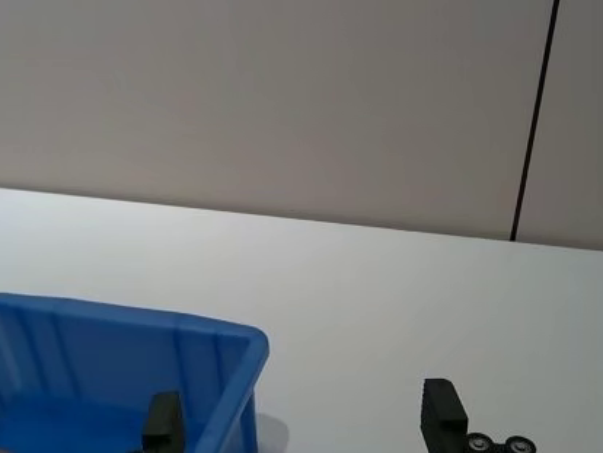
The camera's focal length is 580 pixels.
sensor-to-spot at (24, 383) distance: 35 centimeters
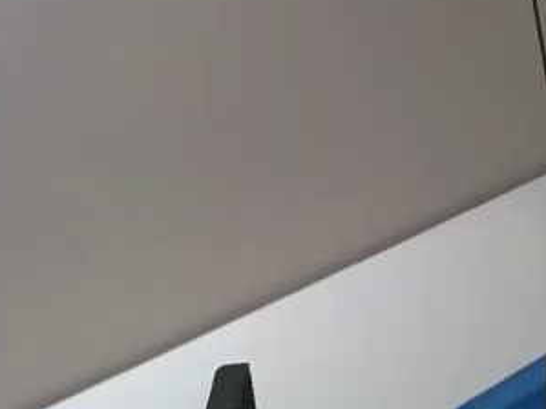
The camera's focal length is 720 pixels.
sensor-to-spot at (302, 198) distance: 54 centimeters
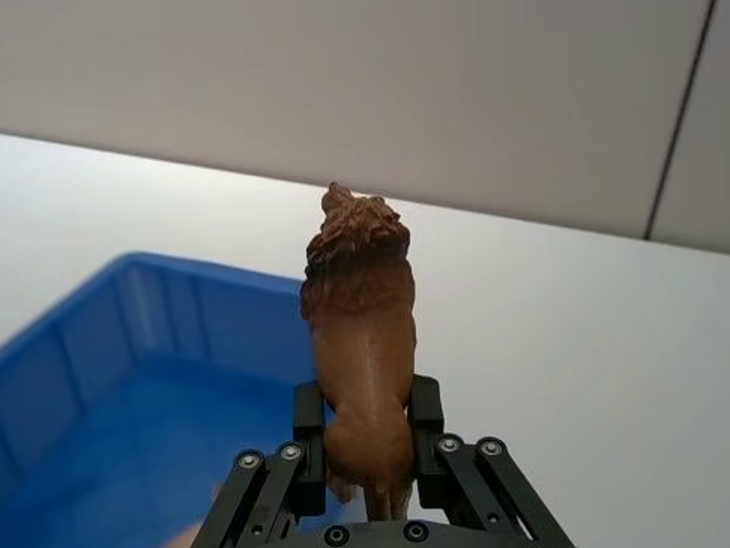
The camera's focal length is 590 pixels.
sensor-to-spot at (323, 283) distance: 17 centimeters
